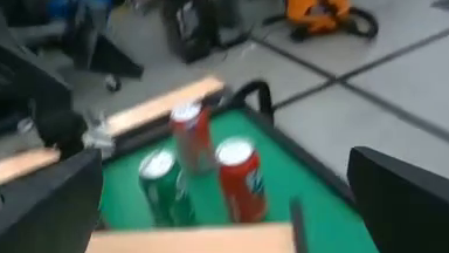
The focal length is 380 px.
From the camera's view, can you rule out the green can seen at x=160, y=177 being to the left of the red can seen at x=241, y=182? -> no
If a tape measure were stretched from the green can seen at x=160, y=177 to the red can seen at x=241, y=182, which way would it unroll in the image, right or left? -> right
